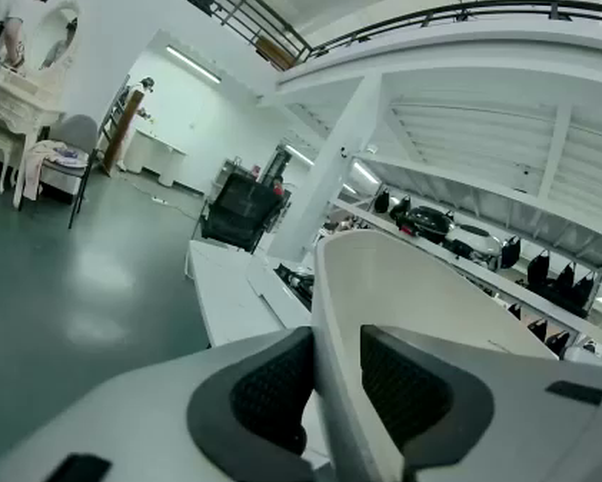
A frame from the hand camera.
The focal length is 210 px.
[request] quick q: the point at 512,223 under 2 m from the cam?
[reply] Yep
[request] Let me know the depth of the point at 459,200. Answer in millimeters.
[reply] 1324 mm
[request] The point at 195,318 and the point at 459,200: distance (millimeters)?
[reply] 2097 mm
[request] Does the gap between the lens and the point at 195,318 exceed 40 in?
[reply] Yep
